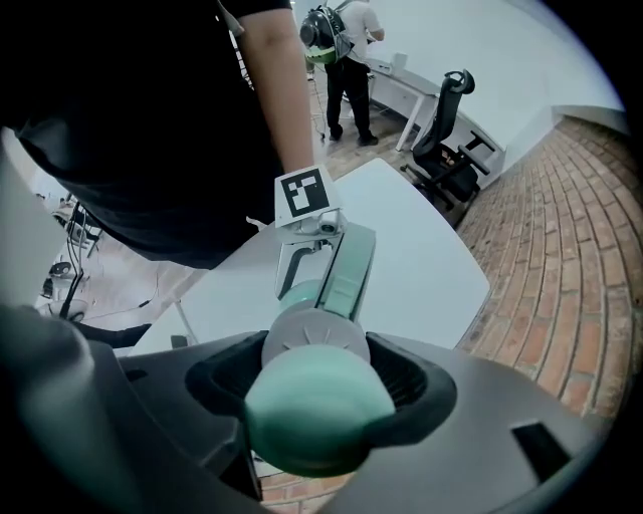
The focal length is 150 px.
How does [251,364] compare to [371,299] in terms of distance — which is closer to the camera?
[251,364]

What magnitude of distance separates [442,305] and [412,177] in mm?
1594

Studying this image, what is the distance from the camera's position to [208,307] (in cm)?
34.9

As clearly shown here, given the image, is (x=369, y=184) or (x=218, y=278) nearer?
(x=218, y=278)

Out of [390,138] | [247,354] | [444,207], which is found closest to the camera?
[247,354]

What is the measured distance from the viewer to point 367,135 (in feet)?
4.691

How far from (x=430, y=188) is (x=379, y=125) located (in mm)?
1317

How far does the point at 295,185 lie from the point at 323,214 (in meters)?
0.052

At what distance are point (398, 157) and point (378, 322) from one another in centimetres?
193.1

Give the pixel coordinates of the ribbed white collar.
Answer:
(314, 341)

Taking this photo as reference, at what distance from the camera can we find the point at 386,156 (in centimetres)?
144.7

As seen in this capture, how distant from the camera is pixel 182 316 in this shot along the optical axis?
0.336 metres

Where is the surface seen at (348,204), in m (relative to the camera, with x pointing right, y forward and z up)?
(0.087, 0.414, 0.164)

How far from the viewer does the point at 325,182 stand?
0.596 feet

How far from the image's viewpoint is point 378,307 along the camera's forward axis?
0.347 metres

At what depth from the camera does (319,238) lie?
222mm

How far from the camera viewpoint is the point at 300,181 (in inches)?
7.09

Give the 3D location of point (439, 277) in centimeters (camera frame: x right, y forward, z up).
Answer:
(34.2, 35.8, -4.5)
